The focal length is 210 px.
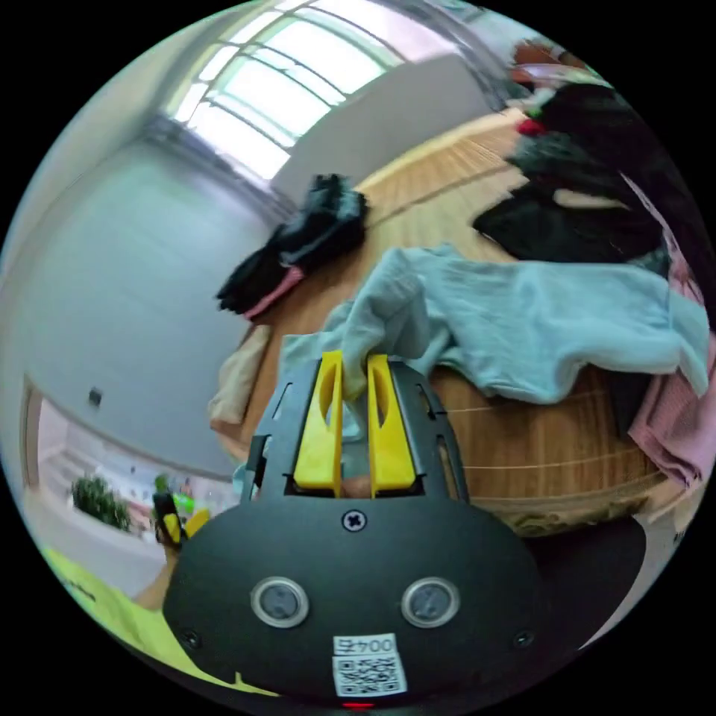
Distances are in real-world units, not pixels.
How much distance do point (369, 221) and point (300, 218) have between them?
0.223 metres

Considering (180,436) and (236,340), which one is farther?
(236,340)

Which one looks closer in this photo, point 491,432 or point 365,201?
point 491,432

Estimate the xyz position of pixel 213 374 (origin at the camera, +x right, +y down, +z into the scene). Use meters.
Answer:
(-1.041, 0.070, 1.274)

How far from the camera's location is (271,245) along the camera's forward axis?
63.4 centimetres

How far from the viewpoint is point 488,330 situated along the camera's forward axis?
0.664 feet

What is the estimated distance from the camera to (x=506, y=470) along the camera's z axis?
144 millimetres

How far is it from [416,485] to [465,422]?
15.8cm

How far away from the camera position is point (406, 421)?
7.7 cm

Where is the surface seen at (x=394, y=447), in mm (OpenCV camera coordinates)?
(12, 29, 69)

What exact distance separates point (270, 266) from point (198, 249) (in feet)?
3.983

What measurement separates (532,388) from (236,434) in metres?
0.749

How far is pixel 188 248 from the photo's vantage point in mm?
1145

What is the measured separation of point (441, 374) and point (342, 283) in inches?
14.99

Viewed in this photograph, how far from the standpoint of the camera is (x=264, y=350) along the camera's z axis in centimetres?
69.6

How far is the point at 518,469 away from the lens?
138 millimetres

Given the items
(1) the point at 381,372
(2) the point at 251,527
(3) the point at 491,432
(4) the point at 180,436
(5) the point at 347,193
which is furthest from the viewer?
(4) the point at 180,436

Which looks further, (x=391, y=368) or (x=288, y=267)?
(x=288, y=267)

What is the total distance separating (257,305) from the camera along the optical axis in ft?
2.881

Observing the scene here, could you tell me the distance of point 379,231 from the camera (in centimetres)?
51.3

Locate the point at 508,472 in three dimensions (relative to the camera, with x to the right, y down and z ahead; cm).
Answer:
(13.1, 9.6, 14.3)

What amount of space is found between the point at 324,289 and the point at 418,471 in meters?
0.583

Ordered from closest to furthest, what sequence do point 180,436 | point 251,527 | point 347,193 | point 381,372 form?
1. point 251,527
2. point 381,372
3. point 347,193
4. point 180,436
